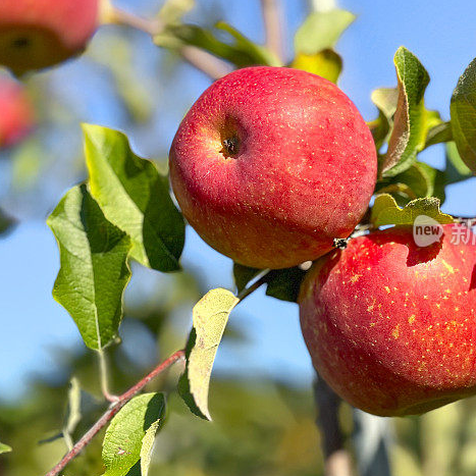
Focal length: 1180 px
Input: Say which is more distant from the camera: pixel (325, 226) or pixel (60, 50).
Output: pixel (60, 50)
Input: Compute the depth of the green leaf at pixel (90, 267) in camera coordinates. Report lengths in millimeters. Just the number.
Output: 478
Input: Tell me how far it is between the ripe red apple at pixel (407, 319) and the green leaf at pixel (90, 267). Report lengths in millimeters. Just the number.
Output: 131
Input: Let me know the depth of the ripe red apple at pixel (407, 319). Report lengths in millimeters. Just the number.
Output: 436
